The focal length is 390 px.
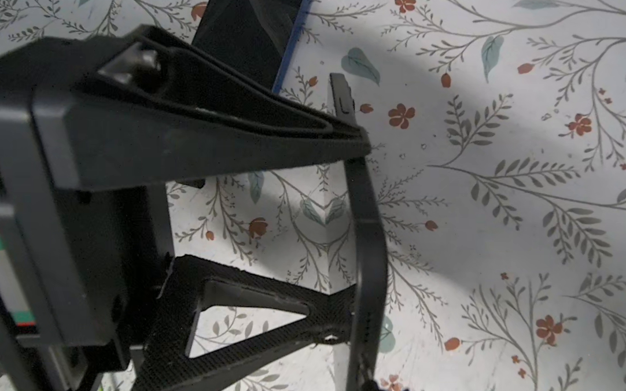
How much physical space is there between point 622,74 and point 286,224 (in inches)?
8.70

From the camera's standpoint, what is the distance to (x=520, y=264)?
7.65 inches

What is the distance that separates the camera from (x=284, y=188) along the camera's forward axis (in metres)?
0.246

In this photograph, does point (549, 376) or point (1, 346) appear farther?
point (549, 376)

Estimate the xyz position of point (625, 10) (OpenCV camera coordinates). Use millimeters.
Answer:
(199, -111, 217)

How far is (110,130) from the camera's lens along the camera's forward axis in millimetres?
89

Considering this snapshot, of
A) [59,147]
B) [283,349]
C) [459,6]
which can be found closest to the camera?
[59,147]

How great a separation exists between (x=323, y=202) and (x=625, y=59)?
8.00 inches

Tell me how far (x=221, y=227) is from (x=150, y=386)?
11.9 cm

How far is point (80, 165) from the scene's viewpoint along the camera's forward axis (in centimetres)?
8.9

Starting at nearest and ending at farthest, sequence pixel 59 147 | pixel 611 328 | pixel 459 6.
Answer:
1. pixel 59 147
2. pixel 611 328
3. pixel 459 6

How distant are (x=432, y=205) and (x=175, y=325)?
0.140 m

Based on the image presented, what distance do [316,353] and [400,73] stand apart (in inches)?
6.56

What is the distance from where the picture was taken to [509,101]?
0.222 m

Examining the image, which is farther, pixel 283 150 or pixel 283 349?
pixel 283 349

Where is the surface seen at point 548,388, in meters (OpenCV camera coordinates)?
(0.118, 0.091, 0.175)

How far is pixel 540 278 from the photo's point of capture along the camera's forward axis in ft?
0.622

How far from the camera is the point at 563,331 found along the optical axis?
17.9 cm

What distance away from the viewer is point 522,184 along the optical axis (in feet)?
0.675

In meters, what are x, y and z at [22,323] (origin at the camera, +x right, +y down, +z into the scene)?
(-0.070, 0.030, 0.111)

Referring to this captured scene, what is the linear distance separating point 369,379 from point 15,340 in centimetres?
8.9

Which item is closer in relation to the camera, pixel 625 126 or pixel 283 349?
pixel 283 349

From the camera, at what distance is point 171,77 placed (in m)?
0.121
